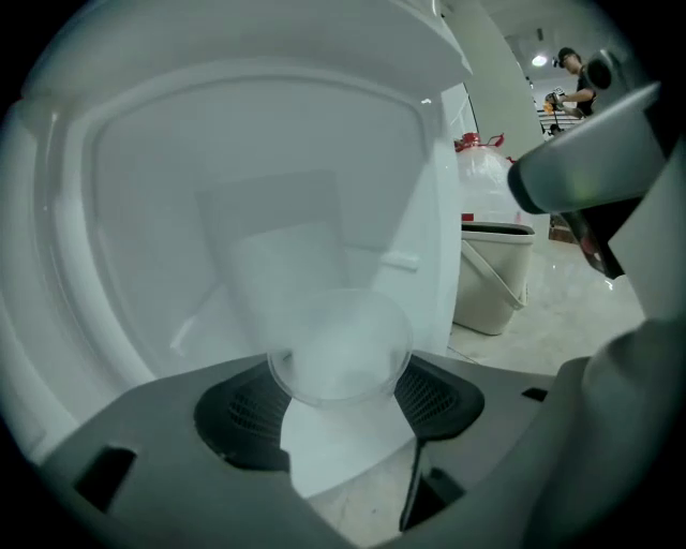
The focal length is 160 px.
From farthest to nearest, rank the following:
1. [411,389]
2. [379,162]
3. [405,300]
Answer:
[405,300]
[379,162]
[411,389]

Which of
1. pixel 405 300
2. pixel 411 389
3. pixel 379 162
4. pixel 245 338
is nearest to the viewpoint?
pixel 411 389

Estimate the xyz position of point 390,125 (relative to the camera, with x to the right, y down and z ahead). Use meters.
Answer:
(0.047, -0.146, 0.125)

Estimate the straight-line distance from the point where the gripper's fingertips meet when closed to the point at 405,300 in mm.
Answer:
105

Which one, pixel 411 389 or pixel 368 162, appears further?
pixel 368 162

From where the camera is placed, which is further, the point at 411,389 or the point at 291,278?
the point at 291,278

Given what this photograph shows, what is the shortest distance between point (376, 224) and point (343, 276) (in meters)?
0.115

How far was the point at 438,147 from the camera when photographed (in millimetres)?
105

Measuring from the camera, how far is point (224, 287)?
7.39 inches

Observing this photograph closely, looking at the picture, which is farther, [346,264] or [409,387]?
[346,264]

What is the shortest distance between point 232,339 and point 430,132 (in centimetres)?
32.2

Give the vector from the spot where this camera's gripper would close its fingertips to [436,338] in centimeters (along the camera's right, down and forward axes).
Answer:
(10.4, 2.6, 6.1)

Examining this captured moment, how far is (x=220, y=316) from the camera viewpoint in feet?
0.583

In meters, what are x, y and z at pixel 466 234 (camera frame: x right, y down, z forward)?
(0.229, -0.071, 0.254)

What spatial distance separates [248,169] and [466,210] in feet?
1.753

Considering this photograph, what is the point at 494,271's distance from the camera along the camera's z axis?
9.01 inches

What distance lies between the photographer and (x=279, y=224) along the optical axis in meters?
0.212

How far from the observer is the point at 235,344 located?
19.3cm

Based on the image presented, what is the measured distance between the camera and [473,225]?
367 millimetres

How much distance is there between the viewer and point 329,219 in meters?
0.244

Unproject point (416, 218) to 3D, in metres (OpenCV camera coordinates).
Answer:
(0.070, -0.052, 0.144)

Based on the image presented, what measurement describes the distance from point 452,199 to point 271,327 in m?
0.284

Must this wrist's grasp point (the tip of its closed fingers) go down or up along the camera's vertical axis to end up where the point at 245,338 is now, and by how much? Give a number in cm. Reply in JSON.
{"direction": "down", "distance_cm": 4.6}

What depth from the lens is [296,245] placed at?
0.754ft

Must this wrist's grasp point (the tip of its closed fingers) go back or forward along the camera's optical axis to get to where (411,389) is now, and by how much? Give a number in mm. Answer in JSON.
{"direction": "back", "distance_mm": 42}

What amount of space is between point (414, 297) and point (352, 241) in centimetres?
12.1

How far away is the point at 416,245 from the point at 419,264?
0.020m
